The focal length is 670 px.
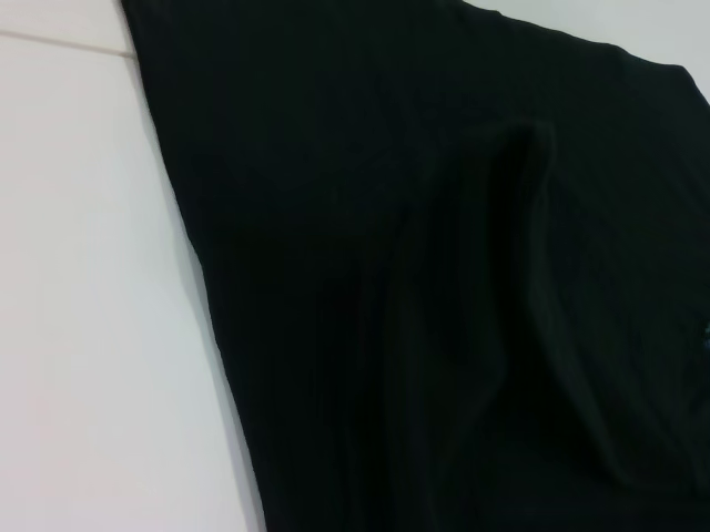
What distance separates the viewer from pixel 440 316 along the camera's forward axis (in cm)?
28.1

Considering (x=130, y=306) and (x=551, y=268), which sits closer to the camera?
(x=130, y=306)

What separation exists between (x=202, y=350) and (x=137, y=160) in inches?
3.48

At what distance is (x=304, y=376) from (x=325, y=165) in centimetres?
11.2

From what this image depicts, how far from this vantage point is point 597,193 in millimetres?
422

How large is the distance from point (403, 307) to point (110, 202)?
0.387ft

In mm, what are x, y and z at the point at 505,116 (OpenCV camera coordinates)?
(97, -95, 419)

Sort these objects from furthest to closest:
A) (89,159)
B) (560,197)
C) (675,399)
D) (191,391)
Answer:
1. (560,197)
2. (675,399)
3. (89,159)
4. (191,391)

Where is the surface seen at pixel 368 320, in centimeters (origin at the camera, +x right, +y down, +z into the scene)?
(0.8, 1.9, 25.6)

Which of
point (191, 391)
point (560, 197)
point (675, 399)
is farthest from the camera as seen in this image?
point (560, 197)

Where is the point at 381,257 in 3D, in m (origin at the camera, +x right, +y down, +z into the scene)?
(0.014, -0.005, 0.284)

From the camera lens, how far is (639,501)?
0.913ft

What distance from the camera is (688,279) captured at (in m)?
0.41

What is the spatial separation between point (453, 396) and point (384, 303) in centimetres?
4.4

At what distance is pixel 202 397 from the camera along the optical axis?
22.2 cm

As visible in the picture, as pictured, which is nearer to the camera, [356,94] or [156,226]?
[156,226]

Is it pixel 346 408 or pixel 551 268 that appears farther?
pixel 551 268

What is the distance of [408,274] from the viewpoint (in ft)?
0.94

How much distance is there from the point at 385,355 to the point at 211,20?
19.8 cm

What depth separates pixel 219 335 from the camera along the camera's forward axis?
9.32 inches

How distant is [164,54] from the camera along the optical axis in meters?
0.31

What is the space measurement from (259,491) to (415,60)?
28.6cm

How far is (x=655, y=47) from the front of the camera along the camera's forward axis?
0.64 metres
